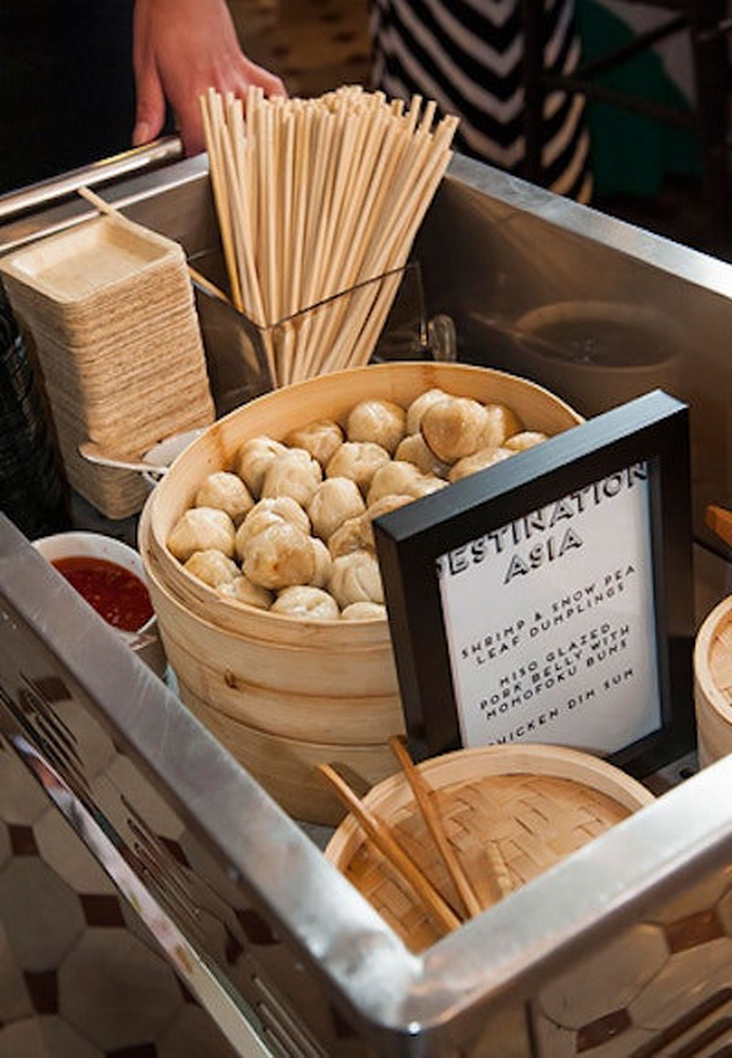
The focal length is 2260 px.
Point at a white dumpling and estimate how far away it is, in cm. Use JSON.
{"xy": [269, 518], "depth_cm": 145.5}
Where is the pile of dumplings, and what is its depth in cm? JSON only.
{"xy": [333, 502], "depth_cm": 147.4}
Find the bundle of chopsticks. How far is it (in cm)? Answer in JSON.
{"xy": [319, 215], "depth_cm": 166.6}
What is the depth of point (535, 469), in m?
1.262
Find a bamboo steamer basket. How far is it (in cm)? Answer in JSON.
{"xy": [282, 656], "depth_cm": 135.3}
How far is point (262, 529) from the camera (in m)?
1.452
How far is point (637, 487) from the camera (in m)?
1.310
